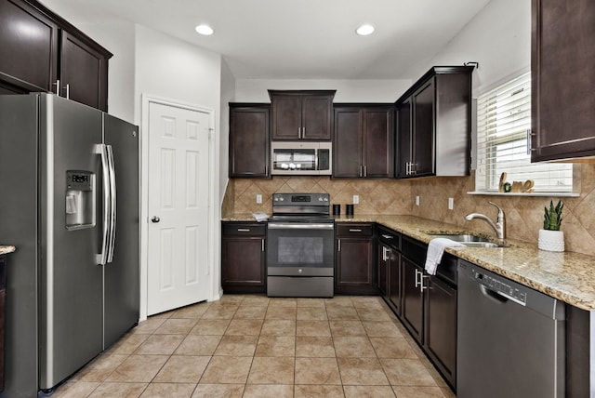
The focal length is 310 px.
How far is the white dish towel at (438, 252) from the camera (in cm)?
193.5
